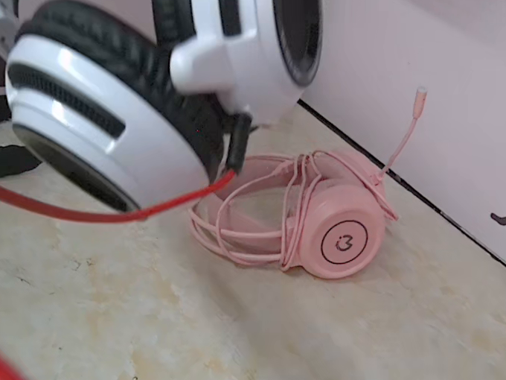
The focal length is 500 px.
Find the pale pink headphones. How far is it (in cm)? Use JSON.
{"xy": [336, 212], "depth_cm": 49.0}
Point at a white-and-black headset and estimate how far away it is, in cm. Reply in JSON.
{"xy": [128, 106], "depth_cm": 19.5}
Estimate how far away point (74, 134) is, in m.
0.20
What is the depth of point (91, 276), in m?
0.47
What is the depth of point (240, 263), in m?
0.53
